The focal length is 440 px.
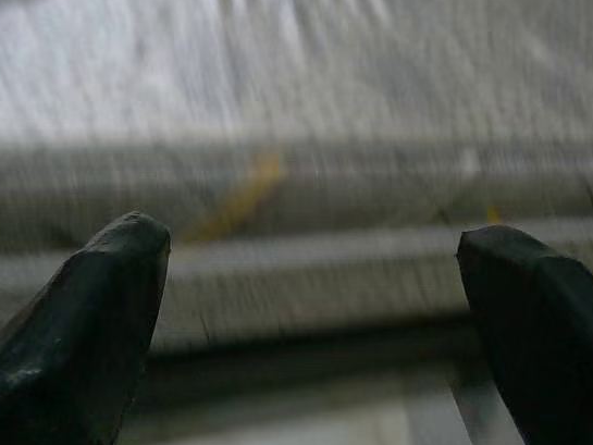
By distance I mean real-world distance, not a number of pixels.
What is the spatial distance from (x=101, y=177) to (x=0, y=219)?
5.6cm

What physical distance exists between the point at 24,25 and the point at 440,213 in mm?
324

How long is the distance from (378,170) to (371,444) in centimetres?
47.1

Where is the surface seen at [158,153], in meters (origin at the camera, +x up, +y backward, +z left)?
(0.040, -0.253, 0.080)

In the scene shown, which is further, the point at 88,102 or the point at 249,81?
the point at 249,81

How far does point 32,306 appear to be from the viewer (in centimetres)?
6.1

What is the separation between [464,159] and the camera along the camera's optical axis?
0.317 metres

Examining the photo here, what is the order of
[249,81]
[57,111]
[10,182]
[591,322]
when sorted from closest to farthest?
[591,322] → [10,182] → [57,111] → [249,81]

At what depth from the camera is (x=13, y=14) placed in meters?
0.309

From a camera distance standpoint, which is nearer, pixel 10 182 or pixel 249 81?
pixel 10 182

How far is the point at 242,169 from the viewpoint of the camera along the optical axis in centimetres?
26.3

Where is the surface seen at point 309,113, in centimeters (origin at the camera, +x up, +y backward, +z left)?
(7.5, -30.7, -0.9)

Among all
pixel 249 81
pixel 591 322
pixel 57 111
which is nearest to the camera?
pixel 591 322

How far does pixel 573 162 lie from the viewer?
1.144 feet

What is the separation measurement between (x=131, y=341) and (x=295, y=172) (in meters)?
0.205

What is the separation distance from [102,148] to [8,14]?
6.13 inches

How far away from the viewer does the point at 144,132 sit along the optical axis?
0.262m

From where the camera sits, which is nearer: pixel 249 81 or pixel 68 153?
pixel 68 153

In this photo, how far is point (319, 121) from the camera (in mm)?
304

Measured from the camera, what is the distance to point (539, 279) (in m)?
0.073

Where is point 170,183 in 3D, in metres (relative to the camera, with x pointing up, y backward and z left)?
(0.022, -0.250, 0.072)

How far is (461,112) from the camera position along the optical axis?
1.151ft

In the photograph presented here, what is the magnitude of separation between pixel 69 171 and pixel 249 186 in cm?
10.0
